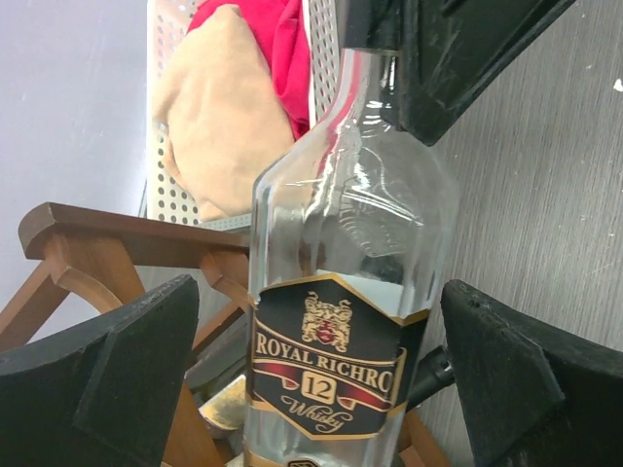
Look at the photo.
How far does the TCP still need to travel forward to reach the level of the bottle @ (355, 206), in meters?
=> 0.007 meters
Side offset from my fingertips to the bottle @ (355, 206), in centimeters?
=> right: 1.2 centimeters
